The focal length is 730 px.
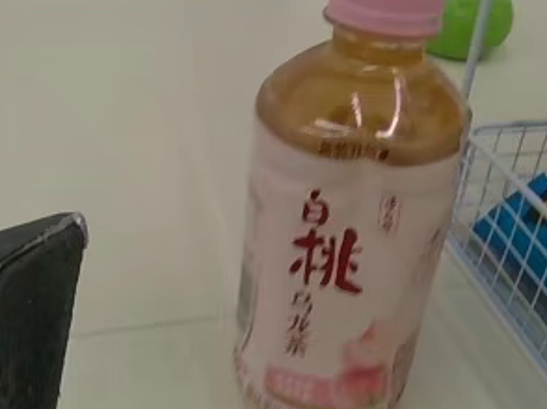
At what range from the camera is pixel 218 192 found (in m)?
0.366

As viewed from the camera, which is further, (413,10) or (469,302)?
(469,302)

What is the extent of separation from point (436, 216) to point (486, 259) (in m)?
0.113

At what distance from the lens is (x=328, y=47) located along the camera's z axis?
194 mm

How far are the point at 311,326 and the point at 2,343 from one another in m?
0.152

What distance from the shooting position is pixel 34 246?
3.33 inches

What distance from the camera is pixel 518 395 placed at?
269 millimetres

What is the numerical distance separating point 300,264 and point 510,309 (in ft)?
0.398

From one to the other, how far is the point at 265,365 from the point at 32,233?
0.158 m

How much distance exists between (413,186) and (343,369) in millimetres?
68

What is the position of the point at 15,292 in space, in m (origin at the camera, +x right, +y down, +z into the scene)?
(-0.027, 0.009, 0.078)

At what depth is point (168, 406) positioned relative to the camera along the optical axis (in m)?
0.261

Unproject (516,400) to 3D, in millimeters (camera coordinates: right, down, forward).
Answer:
(87, 70, 267)

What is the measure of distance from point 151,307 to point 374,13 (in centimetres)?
16.3

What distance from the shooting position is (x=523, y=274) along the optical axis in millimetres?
289

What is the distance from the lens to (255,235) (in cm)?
21.4

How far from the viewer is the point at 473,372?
0.924 ft

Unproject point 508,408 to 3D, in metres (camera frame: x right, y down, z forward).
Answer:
(0.084, 0.073, 0.266)

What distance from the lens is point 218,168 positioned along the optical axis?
383 mm
